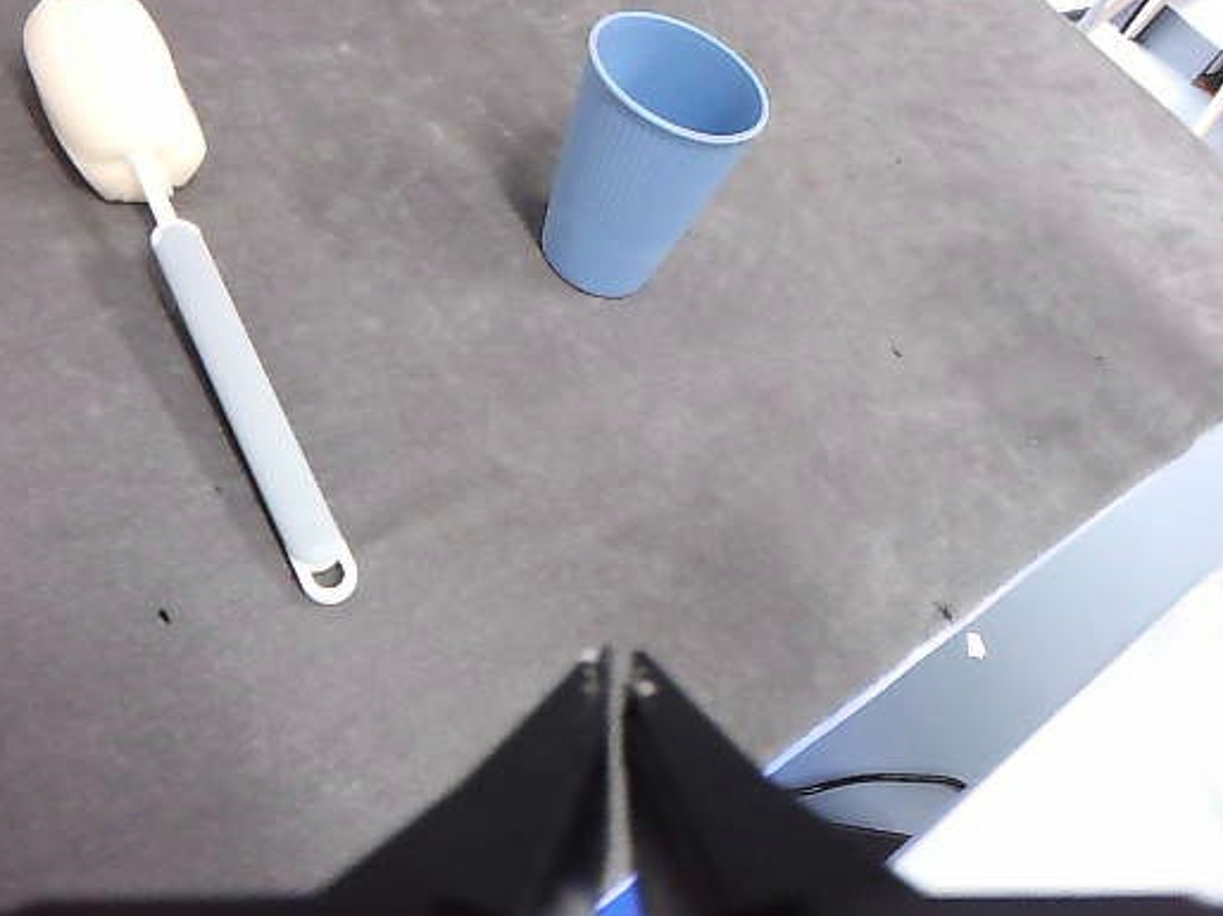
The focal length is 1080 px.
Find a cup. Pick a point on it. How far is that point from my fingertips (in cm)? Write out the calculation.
Where the fingertips would meet: pixel (616, 688), depth ≈ 13.3 cm
Cup: pixel (660, 172), depth ≈ 44.6 cm
Forward = object depth − fingertip depth = 44.6 − 13.3 = 31.3 cm
Right of the fingertips ≈ 1.8 cm
Down from the fingertips ≈ -15.0 cm
Total distance = √(forward² + right² + down²) = √(31.3² + 1.8² + (-15.0)²) = 34.8 cm
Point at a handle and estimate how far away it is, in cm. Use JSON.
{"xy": [322, 562], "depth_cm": 37.1}
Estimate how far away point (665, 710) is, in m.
0.113
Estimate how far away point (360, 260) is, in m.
0.473
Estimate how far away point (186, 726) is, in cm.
33.1
